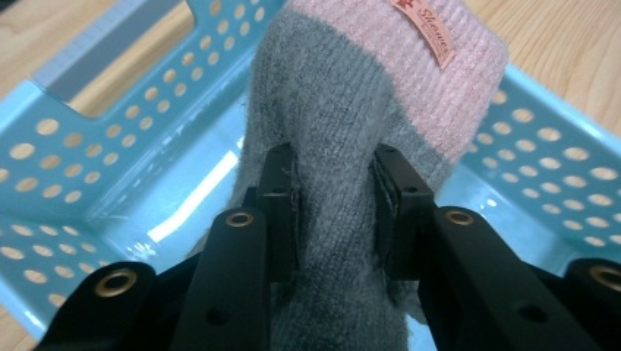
The camera's distance to point (255, 165) comes out to five inches.
Between point (183, 176) and the grey-and-pink sock near (344, 138), the more distant from the lens is point (183, 176).
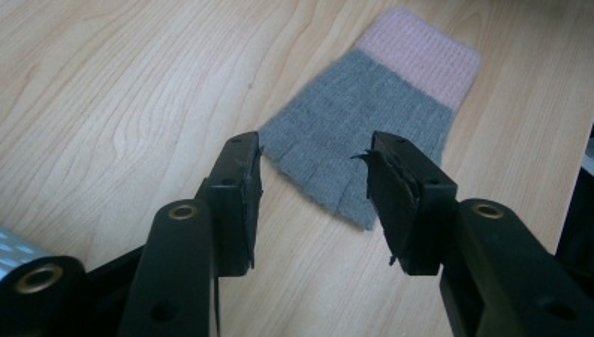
The camera's distance to the glove near (364, 120) comes out to nine inches.
Between point (249, 83) and point (142, 196), the more distant from the lens is point (249, 83).
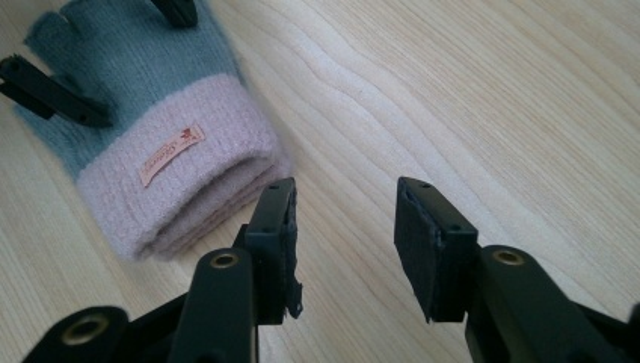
The camera's distance to point (603, 38) comes out to seven inches.
Between the pink cuff near (181, 174) and point (40, 188), the more distant from the lens is point (40, 188).
